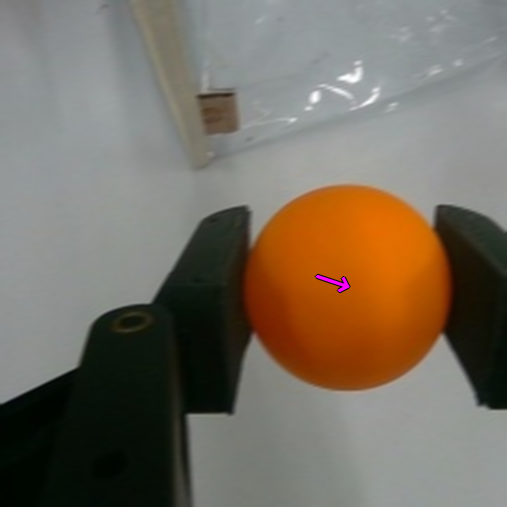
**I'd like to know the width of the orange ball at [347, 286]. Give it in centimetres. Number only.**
4.1

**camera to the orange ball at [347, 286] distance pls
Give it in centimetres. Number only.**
8.5

